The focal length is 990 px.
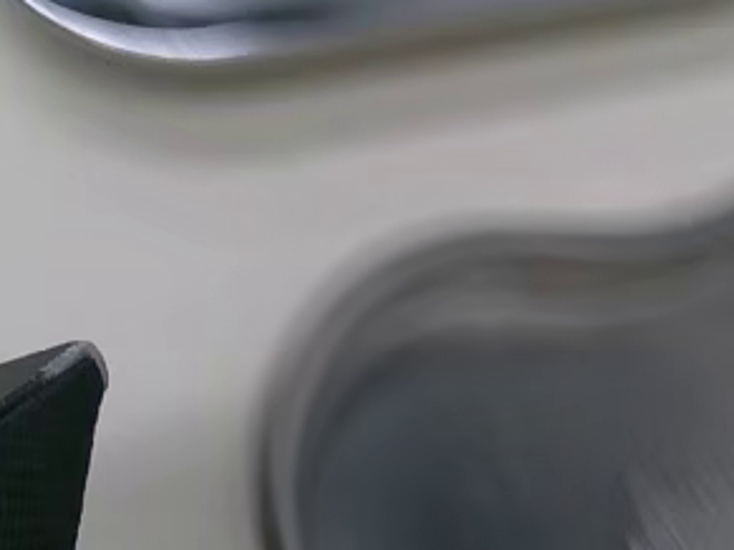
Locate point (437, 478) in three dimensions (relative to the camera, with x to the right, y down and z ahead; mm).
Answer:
(12, 37, 175)

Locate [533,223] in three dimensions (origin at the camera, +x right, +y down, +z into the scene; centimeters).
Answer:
(3.4, -1.0, 20.3)

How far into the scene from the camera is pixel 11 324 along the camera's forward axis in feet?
0.58

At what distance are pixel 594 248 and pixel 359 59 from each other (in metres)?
0.07

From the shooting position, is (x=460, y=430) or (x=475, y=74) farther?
(x=475, y=74)

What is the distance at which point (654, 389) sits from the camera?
0.19m

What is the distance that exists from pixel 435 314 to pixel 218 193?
4.9 cm

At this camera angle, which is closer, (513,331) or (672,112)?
(513,331)

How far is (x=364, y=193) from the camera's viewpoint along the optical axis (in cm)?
19.9

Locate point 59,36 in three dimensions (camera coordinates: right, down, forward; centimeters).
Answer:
(-6.4, -4.9, 20.4)

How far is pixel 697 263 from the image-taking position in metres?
0.20

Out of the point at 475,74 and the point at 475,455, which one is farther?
the point at 475,74

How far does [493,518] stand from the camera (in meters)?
0.17

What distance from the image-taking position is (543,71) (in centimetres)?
22.2

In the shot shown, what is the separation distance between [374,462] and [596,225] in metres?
0.07

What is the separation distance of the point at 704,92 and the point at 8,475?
0.634ft

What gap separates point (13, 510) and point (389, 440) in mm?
106

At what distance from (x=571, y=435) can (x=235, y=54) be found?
98 mm

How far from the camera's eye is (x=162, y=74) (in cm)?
20.6

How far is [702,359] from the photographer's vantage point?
0.637ft

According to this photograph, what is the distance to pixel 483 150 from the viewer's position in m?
0.21
